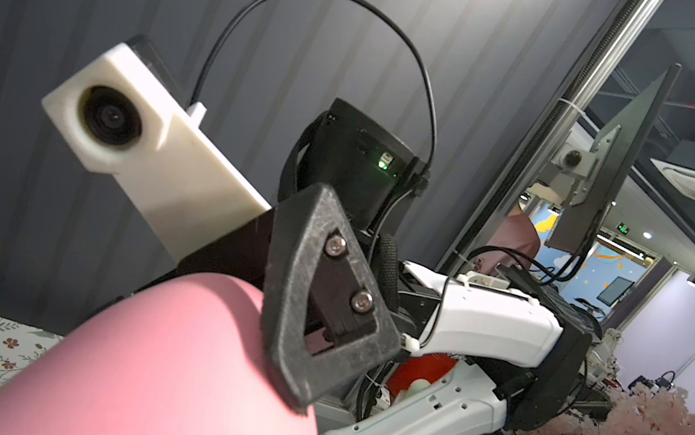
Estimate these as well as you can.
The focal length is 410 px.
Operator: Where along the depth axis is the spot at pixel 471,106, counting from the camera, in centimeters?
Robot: 65.1
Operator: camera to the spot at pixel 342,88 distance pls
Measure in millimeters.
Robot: 578
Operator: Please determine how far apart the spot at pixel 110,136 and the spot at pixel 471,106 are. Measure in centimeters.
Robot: 58.3
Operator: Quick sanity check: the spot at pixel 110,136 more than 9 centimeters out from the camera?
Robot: yes
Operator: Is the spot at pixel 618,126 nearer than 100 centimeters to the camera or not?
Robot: yes
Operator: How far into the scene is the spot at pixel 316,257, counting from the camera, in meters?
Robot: 0.121
